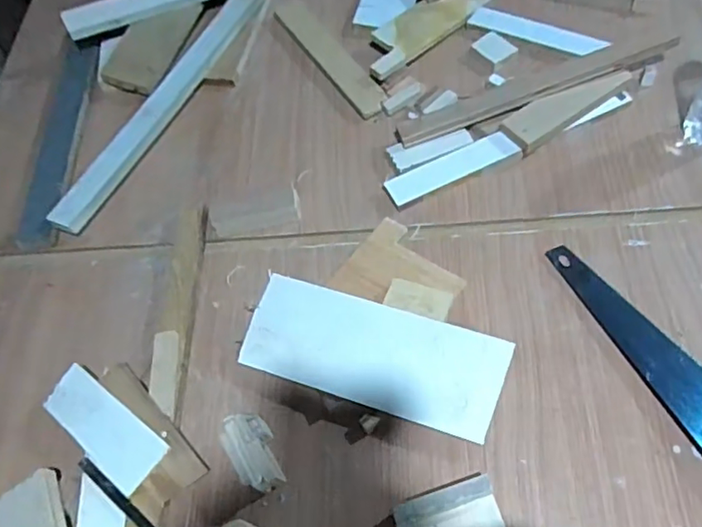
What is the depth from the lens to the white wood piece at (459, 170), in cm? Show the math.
Edge pixels: (389, 195), (512, 140)
Real size parallel to the image plane ≈ 19.3 cm
Size in pixels = sqrt((512 - 389)^2 + (195 - 140)^2) = 135 px
Focal length ≈ 580 px
Depth = focal length * real size / size in pixels = 580 * 19.3 / 135 = 82.9 cm
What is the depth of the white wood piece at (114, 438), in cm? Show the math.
Edge pixels: (55, 386), (150, 473)
Real size parallel to the image plane ≈ 14.8 cm
Size in pixels = sqrt((150 - 55)^2 + (473 - 386)^2) = 129 px
Depth = focal length * real size / size in pixels = 580 * 14.8 / 129 = 66.5 cm
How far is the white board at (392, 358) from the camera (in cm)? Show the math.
Edge pixels: (252, 313), (500, 395)
Real size parallel to the image plane ≈ 30.6 cm
Size in pixels = sqrt((500 - 252)^2 + (395 - 313)^2) = 261 px
Depth = focal length * real size / size in pixels = 580 * 30.6 / 261 = 68.0 cm
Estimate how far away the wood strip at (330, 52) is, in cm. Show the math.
Edge pixels: (283, 1), (380, 112)
Real size parallel to the image plane ≈ 24.2 cm
Size in pixels = sqrt((380 - 283)^2 + (112 - 1)^2) = 147 px
Depth = focal length * real size / size in pixels = 580 * 24.2 / 147 = 95.5 cm
